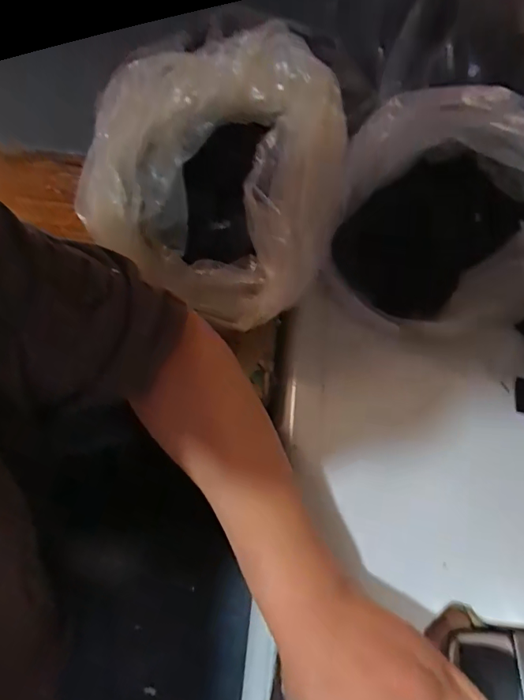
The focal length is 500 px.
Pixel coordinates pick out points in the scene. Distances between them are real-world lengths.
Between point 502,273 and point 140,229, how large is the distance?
1.179 ft

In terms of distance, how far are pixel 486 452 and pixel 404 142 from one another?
1.041 ft

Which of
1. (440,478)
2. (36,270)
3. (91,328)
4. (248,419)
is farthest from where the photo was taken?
(440,478)

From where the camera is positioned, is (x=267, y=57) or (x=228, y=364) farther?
(x=267, y=57)

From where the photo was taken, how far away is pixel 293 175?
0.430 metres

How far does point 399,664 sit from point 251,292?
1.012 ft

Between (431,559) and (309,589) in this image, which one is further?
(431,559)

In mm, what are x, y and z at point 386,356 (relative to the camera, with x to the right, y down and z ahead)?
(125, 7, 506)

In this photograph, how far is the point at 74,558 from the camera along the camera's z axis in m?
0.437

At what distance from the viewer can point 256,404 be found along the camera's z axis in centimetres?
37.7

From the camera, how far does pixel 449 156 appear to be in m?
0.515

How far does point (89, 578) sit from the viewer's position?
427 mm

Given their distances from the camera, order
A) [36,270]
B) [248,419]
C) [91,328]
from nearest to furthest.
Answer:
[36,270], [91,328], [248,419]

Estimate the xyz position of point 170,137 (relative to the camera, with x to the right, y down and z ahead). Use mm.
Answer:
(-87, -201, 474)

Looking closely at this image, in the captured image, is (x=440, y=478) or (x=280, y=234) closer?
(x=280, y=234)

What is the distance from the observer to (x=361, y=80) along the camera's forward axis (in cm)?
61.1

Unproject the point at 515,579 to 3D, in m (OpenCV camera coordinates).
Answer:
(0.257, 0.232, 0.507)

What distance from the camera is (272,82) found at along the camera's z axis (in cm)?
47.6

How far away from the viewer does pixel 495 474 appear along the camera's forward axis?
49.4 centimetres

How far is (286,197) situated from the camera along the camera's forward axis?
449 millimetres

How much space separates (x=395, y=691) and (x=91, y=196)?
447 millimetres

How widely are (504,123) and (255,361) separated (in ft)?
1.070

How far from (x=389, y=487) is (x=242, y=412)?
256 millimetres
